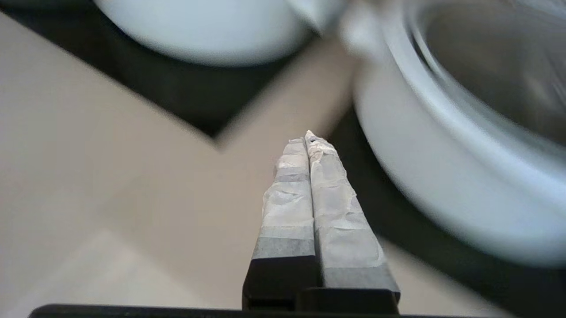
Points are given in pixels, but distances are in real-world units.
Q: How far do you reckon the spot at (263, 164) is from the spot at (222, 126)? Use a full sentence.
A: The real-world distance between the spot at (263, 164) and the spot at (222, 126) is approximately 6.5 centimetres.
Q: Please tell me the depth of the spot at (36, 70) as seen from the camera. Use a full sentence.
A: Seen from the camera, the spot at (36, 70) lies at a depth of 31.8 centimetres.
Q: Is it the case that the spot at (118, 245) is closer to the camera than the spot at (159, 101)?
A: yes
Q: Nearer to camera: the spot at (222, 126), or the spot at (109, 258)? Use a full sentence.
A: From the camera's viewpoint, the closer of the spot at (222, 126) and the spot at (109, 258) is the spot at (109, 258).
